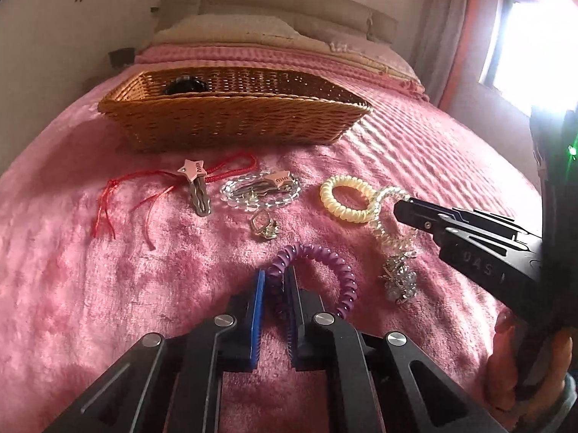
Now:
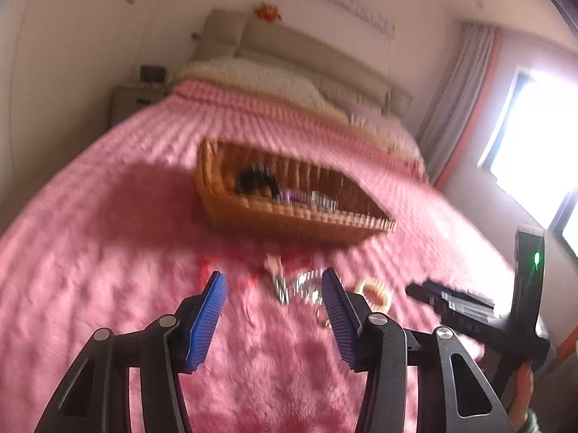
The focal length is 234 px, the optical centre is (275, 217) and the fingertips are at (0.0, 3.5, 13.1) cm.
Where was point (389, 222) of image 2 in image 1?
[365, 104]
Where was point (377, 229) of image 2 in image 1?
[346, 111]
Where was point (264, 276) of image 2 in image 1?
[182, 186]
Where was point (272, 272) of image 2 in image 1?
[188, 177]
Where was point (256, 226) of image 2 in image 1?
[180, 134]
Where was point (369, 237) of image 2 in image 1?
[343, 130]
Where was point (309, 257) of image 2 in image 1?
[254, 158]
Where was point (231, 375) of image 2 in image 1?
[111, 314]
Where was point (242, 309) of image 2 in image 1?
[141, 227]
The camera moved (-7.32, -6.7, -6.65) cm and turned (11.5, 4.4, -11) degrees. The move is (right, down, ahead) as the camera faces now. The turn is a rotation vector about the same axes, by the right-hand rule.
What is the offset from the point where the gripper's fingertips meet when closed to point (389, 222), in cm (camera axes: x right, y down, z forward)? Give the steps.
Same point in image 1: (365, 104)
Lens distortion: too large to triangulate
Depth ≈ 32.2 cm
Right of the camera ≈ 17.1 cm
Down from the camera ≈ 0.8 cm
From the fingertips = (right, down, depth) - fingertips = (17.1, 0.8, 32.2) - (0.0, 3.5, 13.1) = (17.1, -2.7, 19.1) cm
Between the fingers? no
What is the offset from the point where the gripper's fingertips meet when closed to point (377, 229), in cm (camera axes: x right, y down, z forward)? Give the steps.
Same point in image 1: (346, 111)
Lens distortion: too large to triangulate
Depth ≈ 30.4 cm
Right of the camera ≈ 14.2 cm
Down from the camera ≈ 1.7 cm
From the fingertips = (right, down, depth) - fingertips = (14.2, 1.7, 30.4) - (0.0, 3.5, 13.1) = (14.2, -1.8, 17.3) cm
Between the fingers? no
